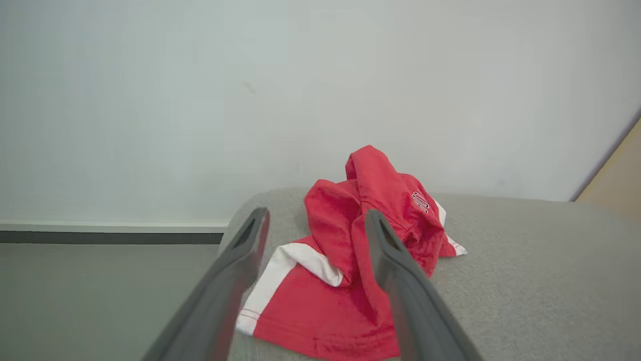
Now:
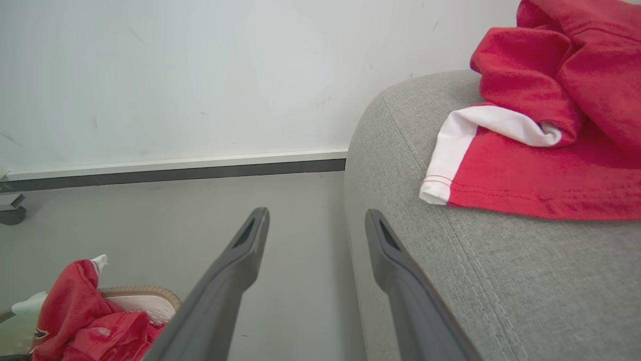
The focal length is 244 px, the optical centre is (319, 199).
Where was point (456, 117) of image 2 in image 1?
[282, 251]
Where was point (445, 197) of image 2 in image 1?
[251, 331]
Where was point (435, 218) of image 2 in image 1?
[246, 346]
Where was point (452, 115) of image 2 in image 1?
[279, 249]
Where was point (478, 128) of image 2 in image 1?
[296, 262]
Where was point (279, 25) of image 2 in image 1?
[177, 114]
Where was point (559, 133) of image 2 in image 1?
[341, 277]
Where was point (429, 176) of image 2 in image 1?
[244, 310]
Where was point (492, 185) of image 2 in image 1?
[287, 320]
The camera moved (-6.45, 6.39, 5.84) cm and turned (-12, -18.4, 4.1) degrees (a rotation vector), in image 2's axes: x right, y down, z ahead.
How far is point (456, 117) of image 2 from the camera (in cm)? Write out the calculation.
Match in image 1: (282, 251)
Lens distortion: small
With the camera's turn undone = (282, 251) rotated by (12, 18.4, -4.1) degrees = (363, 199)
Shift in x = 363 − 456 = -93 px
Pixels from centre = 363 − 319 = 44 px
Depth = (focal length × move right − pixels from centre × move ahead) / shift = (244 × (-6.45) − 44 × 5.84) / (-93) = (-1573.8 − 256.96) / (-93) = -1830.76 / (-93) = 19.7 cm
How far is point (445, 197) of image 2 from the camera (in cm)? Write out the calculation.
Match in image 1: (251, 331)
Lens distortion: small
With the camera's turn undone = (251, 331) rotated by (12, 18.4, -4.1) degrees = (340, 269)
Shift in x = 340 − 445 = -105 px
Pixels from centre = 340 − 319 = 21 px
Depth = (focal length × move right − pixels from centre × move ahead) / shift = (244 × (-6.45) − 21 × 5.84) / (-105) = (-1573.8 − 122.64) / (-105) = -1696.44 / (-105) = 16.2 cm
